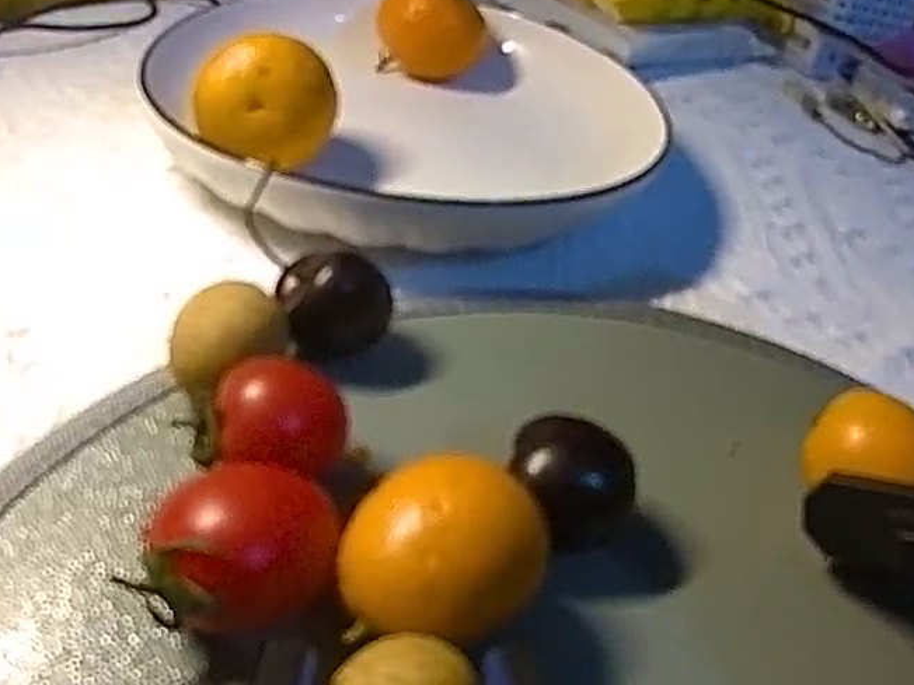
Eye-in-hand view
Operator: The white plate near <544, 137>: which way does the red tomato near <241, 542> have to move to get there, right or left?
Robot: right
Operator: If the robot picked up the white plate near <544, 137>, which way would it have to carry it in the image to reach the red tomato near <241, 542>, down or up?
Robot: down
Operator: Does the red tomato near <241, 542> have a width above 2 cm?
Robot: yes
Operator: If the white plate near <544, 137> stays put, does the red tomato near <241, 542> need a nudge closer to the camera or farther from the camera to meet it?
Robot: farther
